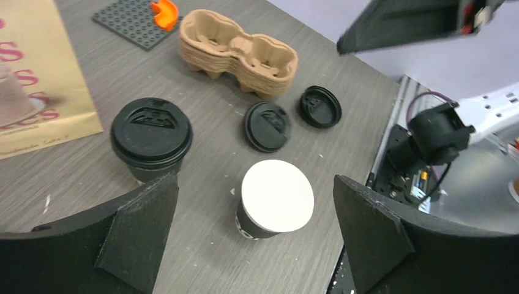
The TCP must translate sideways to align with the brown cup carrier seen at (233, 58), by 4 centimetres to the left.
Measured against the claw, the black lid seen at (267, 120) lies right.
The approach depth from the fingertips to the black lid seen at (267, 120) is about 25 centimetres.
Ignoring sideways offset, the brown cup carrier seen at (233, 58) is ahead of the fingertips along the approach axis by 33 centimetres.
